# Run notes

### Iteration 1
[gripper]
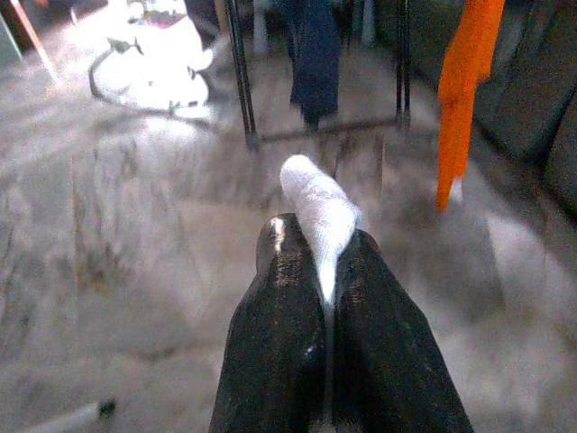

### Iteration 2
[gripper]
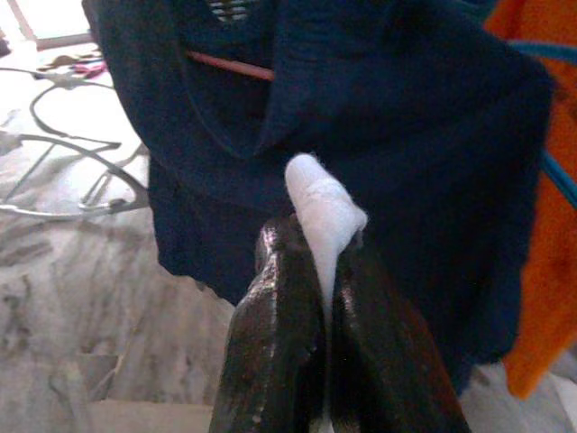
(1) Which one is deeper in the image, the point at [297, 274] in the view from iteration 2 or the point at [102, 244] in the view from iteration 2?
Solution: the point at [102, 244] in the view from iteration 2
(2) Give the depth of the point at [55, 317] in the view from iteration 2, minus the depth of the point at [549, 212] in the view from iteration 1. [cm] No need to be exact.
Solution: -18 cm
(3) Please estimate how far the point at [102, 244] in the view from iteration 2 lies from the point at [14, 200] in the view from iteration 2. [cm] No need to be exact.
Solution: 41 cm
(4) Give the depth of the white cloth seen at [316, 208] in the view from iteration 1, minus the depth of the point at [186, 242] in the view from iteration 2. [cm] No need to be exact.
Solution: -40 cm
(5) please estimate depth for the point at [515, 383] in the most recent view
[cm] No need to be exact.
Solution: 68 cm
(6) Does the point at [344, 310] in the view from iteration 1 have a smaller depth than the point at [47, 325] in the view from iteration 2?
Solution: yes
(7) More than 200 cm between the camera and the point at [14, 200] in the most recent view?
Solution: no
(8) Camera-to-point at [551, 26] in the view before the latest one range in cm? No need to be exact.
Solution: 93 cm
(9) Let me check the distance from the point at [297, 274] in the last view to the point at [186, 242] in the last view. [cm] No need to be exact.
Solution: 43 cm
